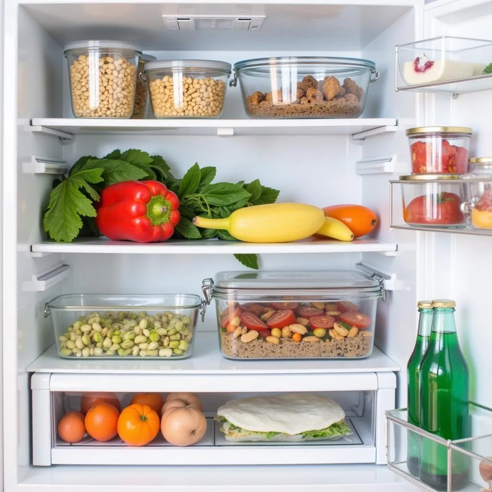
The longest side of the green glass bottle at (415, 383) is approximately 0.22m.
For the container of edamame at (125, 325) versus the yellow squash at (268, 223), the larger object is the container of edamame.
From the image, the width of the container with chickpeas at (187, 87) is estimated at 0.11m.
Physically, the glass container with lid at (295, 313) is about 0.22m in length.
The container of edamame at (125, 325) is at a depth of 1.44m.
